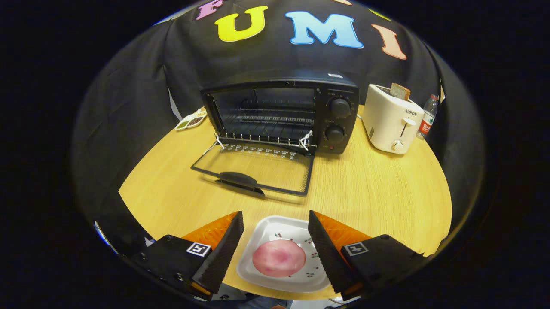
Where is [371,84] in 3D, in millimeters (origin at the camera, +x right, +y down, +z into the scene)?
(305, -272, 311)

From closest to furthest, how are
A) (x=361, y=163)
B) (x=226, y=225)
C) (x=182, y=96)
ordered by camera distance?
1. (x=226, y=225)
2. (x=361, y=163)
3. (x=182, y=96)

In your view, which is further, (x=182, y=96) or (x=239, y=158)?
(x=182, y=96)

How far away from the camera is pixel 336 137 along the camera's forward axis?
0.739 feet

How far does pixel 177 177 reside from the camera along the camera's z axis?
0.268m

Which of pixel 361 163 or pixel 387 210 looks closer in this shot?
pixel 387 210

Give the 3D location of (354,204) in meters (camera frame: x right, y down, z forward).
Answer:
(0.126, 0.091, 0.195)

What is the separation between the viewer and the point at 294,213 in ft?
0.653

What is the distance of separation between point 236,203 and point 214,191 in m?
0.059

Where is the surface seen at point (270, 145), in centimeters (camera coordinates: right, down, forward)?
(-1.9, -2.9, 30.8)

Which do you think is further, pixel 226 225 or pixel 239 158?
pixel 239 158

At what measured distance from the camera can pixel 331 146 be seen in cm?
25.5

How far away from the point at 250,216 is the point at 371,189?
222 mm

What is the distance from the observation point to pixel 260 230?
17.7 centimetres

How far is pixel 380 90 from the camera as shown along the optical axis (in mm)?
255

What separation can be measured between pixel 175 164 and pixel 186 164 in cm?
4.8

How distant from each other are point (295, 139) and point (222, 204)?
0.645ft

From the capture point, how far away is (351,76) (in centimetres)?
47.6

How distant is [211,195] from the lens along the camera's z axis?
232 mm

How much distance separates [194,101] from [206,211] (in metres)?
0.909

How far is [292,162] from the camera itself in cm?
27.0

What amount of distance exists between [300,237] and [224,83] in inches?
12.76

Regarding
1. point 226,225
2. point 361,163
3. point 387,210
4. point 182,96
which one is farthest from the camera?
point 182,96
